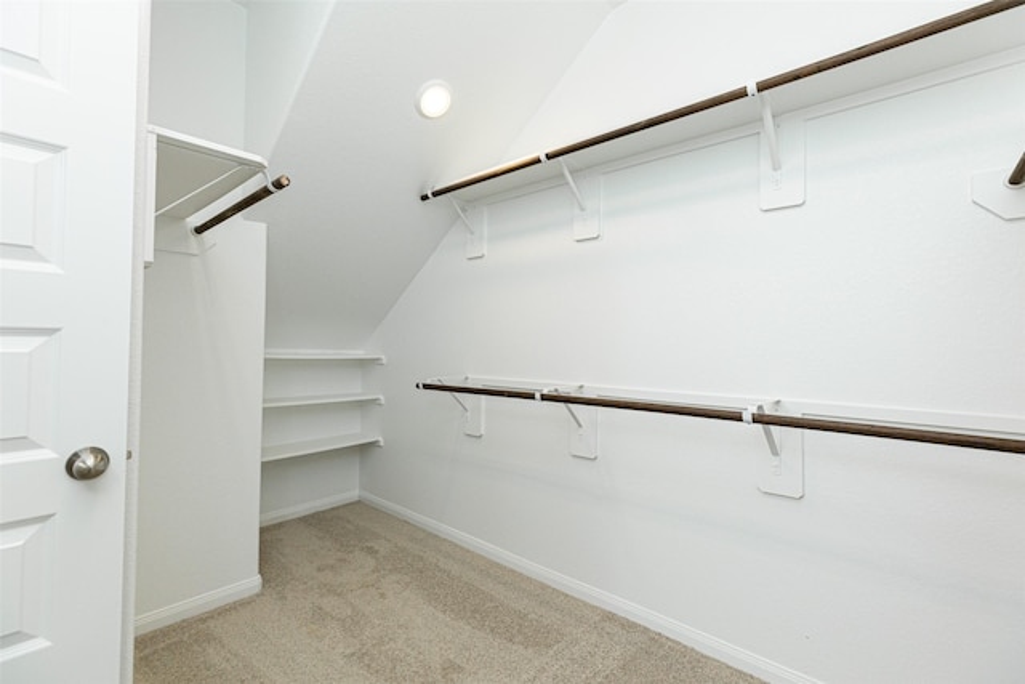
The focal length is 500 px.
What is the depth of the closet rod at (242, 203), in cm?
153.5
